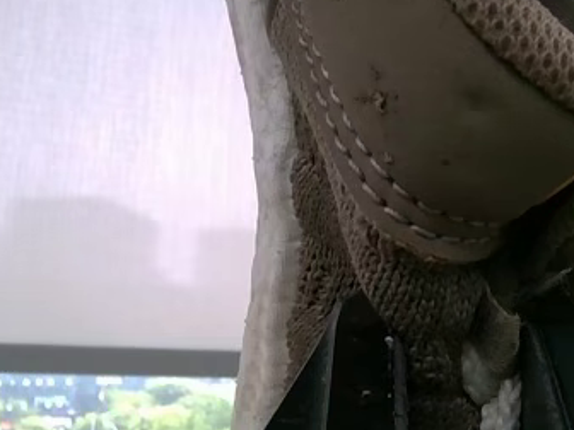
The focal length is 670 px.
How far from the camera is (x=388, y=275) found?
73 mm

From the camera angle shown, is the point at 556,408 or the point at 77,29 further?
the point at 77,29

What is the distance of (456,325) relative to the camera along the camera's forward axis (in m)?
0.074

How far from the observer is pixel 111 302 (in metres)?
0.840

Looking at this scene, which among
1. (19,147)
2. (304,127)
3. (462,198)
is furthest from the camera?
(19,147)

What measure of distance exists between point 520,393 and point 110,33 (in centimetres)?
88.0

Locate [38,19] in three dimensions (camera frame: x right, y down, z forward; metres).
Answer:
(-0.294, -0.234, 0.872)

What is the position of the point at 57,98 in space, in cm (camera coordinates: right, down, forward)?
(-27.0, -13.9, 86.1)

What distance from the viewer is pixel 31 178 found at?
84.1 centimetres

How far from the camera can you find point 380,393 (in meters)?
0.068

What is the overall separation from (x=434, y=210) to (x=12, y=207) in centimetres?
83.3

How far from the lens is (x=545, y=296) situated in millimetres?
79

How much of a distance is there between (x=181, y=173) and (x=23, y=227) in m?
0.191

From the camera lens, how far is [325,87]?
6.7 centimetres

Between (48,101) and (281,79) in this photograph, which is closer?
(281,79)

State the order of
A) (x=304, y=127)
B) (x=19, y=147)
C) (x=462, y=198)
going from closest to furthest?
(x=462, y=198), (x=304, y=127), (x=19, y=147)

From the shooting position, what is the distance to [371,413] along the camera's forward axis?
0.216ft

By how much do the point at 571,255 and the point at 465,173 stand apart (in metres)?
0.018

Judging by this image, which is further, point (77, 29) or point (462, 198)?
point (77, 29)

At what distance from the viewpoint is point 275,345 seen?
0.103 m

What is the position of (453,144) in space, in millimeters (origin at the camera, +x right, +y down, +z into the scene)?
(15, -6, 60)

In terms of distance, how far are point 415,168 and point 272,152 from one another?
0.042m
